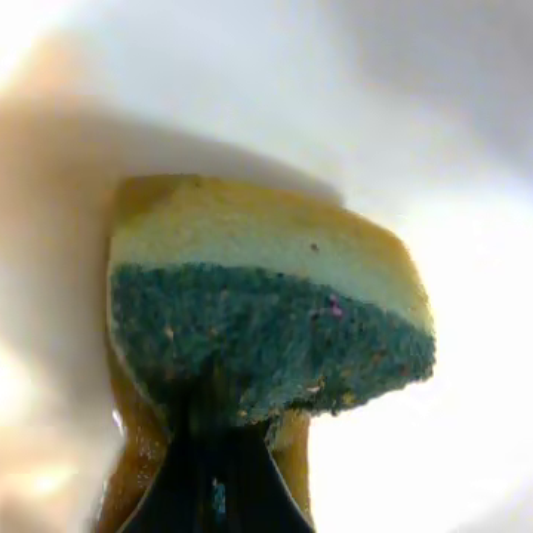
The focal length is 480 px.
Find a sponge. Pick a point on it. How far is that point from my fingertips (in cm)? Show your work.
Where the fingertips would meet: at (217, 437), depth ≈ 9.5 cm
Sponge: at (271, 324), depth ≈ 8.4 cm
Forward = object depth - fingertip depth = 8.4 - 9.5 = -1.1 cm
Right of the fingertips ≈ 1.0 cm
Down from the fingertips ≈ -2.4 cm
Straight-line distance = √(forward² + right² + down²) = √((-1.1)² + 1.0² + (-2.4)²) = 2.8 cm
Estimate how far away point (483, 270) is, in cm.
12.3
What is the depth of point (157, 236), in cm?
8.2
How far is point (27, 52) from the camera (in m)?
0.07
